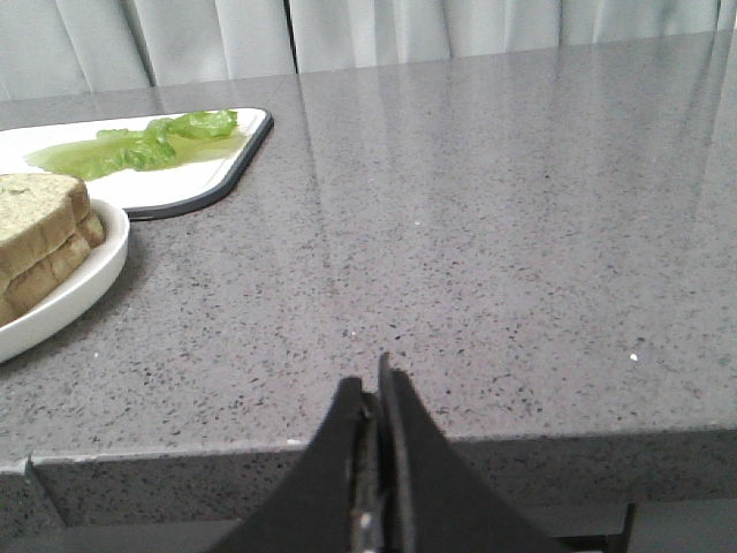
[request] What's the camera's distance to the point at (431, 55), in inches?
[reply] Estimated at 28.7 in.
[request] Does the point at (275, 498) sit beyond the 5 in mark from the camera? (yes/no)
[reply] No
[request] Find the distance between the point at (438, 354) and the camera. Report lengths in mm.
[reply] Close to 233 mm.
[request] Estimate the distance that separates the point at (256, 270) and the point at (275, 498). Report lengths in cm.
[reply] I get 24.0 cm.
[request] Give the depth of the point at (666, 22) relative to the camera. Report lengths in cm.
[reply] The camera is 70.3 cm from the point at (666, 22).
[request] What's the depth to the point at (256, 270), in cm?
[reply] That's 30.7 cm.
